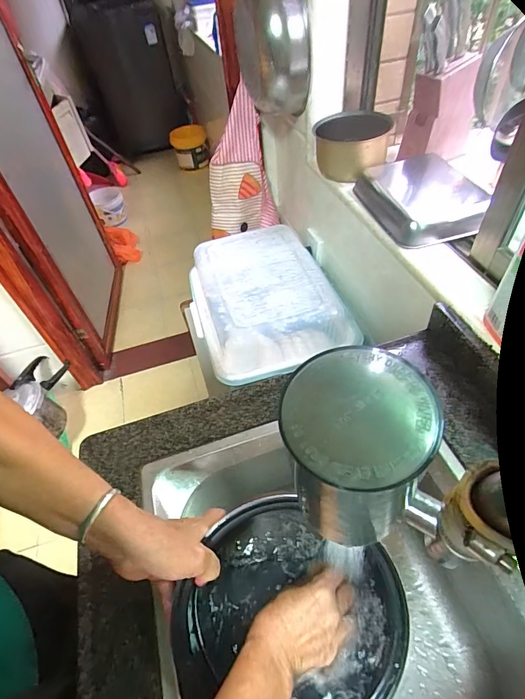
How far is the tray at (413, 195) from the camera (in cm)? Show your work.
Opposite edges: (354, 194), (490, 194)
Real span ≈ 26.6 cm
Apparent span = 490 − 354 = 136 px
Focal length ≈ 380 px
Distance = focal length × real span / apparent span = 380 × 26.6 / 136 = 74.3 cm
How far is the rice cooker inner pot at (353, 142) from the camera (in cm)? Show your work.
Opposite edges: (313, 131), (391, 131)
Real span ≈ 17.6 cm
Apparent span = 391 − 313 = 78 px
Distance = focal length × real span / apparent span = 380 × 17.6 / 78 = 85.7 cm
